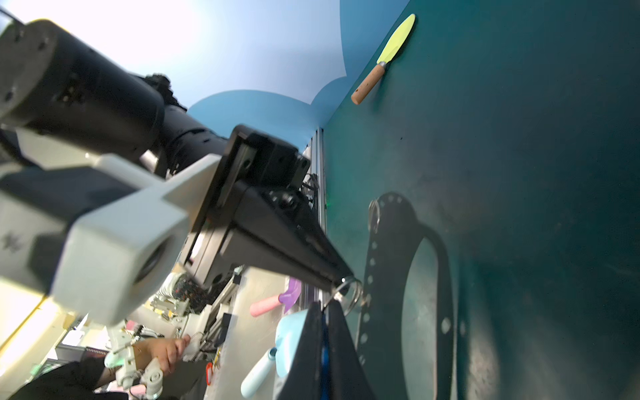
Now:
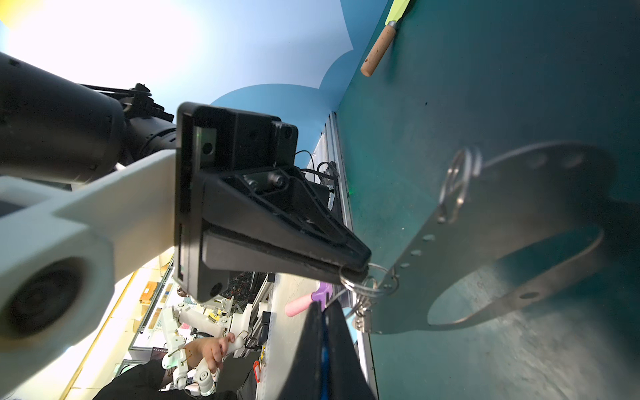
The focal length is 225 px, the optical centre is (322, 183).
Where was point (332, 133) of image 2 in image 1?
[317, 147]
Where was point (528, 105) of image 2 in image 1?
[472, 156]
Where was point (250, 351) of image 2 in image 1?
[203, 354]
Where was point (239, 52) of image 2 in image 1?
[240, 56]
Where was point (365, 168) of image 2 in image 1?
[343, 184]
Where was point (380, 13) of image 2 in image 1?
[376, 48]
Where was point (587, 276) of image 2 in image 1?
[491, 286]
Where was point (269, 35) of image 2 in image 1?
[271, 47]
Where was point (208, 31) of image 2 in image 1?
[213, 31]
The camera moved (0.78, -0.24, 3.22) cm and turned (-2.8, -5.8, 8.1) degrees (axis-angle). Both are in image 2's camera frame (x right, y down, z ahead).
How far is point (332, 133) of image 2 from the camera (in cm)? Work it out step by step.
Same point in image 1: (317, 147)
Lens distortion: small
Without the rotation = (317, 147) rotated by (2.8, 5.8, -8.1) degrees = (334, 135)
Disparity in x = 334 - 332 = 2 px, too small to triangulate
Depth ≈ 60.0 cm
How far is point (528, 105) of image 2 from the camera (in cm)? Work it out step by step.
Same point in image 1: (472, 156)
Lens distortion: small
Without the rotation = (472, 156) rotated by (2.8, 5.8, -8.1) degrees = (502, 118)
Disparity in x = 502 - 528 = -26 px
Pixels from centre = 502 - 322 = 180 px
Depth = (focal length · move right - pixels from centre · move ahead) / disparity = (225 · 0.78 - 180 · 3.22) / (-26) = (175.5 - 579.6) / (-26) = -404.1 / (-26) = 15.5 cm
